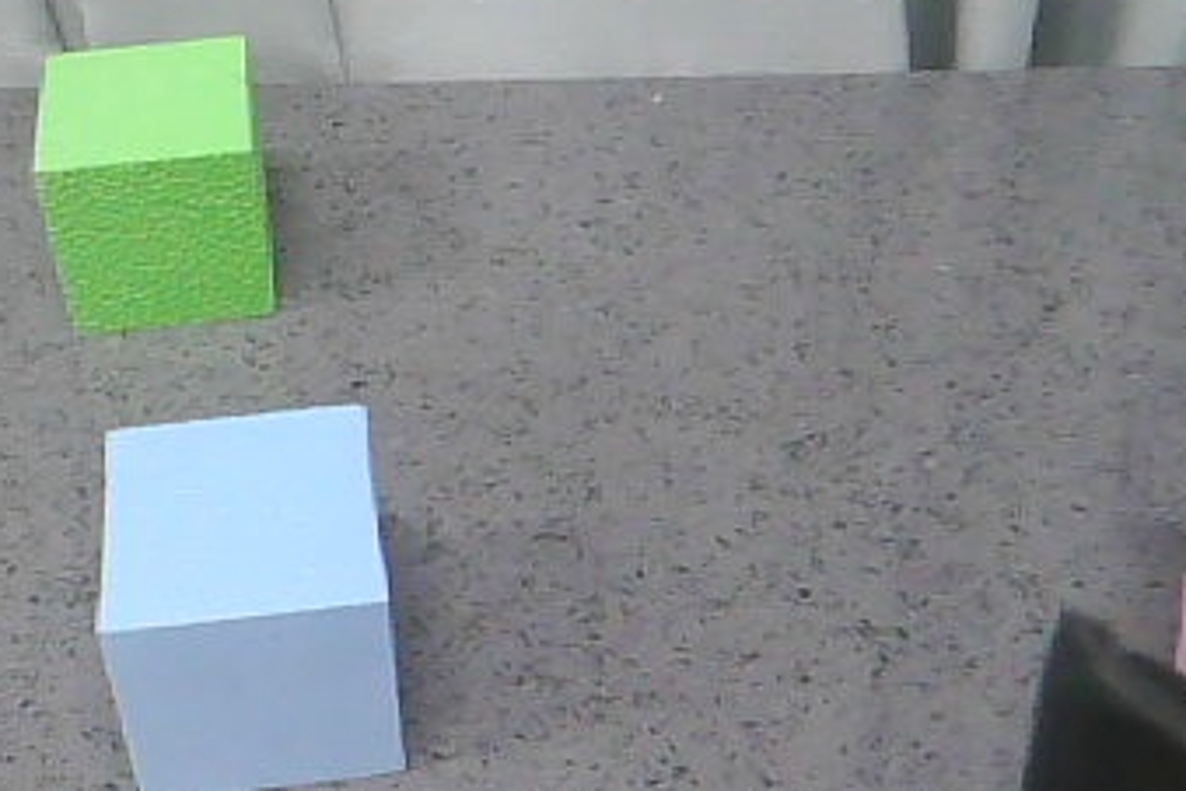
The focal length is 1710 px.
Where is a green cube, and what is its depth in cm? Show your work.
Position in the image: (152, 162)
Endpoints: (136, 45), (167, 324)
Size in the image = √((167 - 136)² + (324 - 45)²) = 281 px
Physical size ≈ 8.3 cm
Depth = focal length × physical size / size in the image = 1710 × 8.3 / 281 = 50.5 cm
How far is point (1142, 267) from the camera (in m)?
0.508
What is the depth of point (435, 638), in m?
0.419
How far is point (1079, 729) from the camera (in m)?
0.094
